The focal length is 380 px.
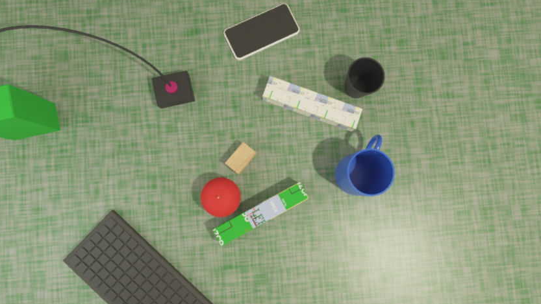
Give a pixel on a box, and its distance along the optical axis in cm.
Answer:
(312, 104), 74.8 cm

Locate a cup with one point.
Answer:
(364, 78)

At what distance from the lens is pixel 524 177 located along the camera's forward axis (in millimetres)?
782

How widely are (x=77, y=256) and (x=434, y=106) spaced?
2.511 feet

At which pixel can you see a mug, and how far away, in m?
(365, 171), 0.771 m

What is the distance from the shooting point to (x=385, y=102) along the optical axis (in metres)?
0.790

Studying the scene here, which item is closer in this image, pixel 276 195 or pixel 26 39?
pixel 276 195

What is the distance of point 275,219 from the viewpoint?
76.1 centimetres

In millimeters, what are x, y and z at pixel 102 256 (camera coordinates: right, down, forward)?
(-318, 198, 730)

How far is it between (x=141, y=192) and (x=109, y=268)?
153 mm

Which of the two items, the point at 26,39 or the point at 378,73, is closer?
the point at 378,73

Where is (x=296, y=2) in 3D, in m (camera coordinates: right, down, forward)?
(0.055, -0.314, 0.807)

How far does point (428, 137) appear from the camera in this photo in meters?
0.785

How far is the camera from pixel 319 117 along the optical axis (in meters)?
0.761

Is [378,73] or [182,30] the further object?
[182,30]

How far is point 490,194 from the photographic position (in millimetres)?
777

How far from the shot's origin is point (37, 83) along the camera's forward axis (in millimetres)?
777

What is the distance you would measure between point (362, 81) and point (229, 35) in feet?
0.947

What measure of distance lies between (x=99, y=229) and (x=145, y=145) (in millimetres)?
182

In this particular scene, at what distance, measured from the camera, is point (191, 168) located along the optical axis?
30.22 inches
